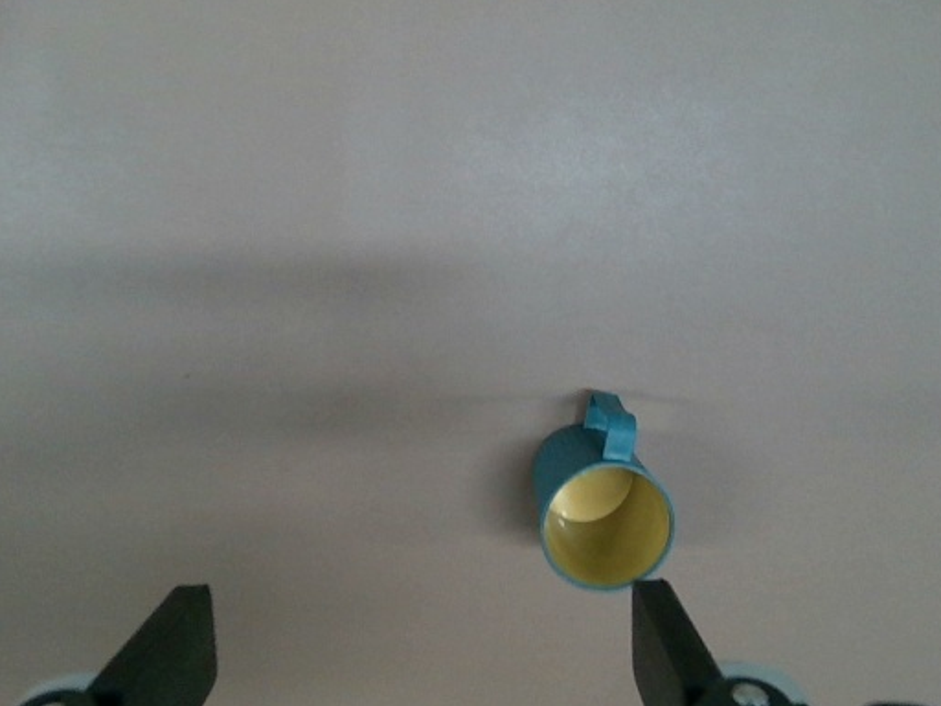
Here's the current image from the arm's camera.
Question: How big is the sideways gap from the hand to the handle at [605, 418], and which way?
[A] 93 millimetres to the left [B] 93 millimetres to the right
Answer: B

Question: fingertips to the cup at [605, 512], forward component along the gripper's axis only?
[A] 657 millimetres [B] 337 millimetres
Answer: B

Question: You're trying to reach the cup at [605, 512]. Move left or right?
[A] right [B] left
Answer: A

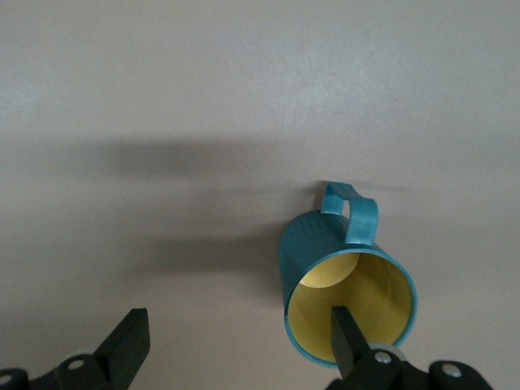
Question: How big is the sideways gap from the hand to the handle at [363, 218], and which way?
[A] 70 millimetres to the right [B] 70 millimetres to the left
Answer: A

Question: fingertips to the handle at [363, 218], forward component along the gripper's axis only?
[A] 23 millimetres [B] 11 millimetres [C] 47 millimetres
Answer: A

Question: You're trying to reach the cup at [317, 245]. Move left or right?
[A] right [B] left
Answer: A

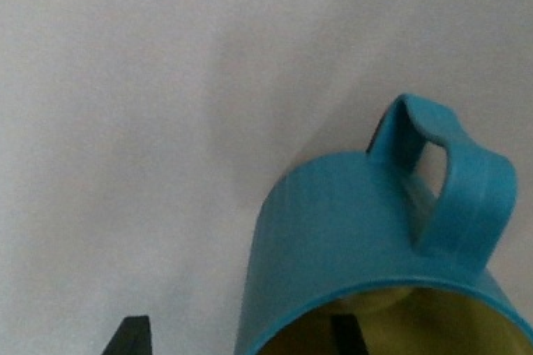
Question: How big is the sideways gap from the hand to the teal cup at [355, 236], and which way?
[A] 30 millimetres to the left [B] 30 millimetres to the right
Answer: B

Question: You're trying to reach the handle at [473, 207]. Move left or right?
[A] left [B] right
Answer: B

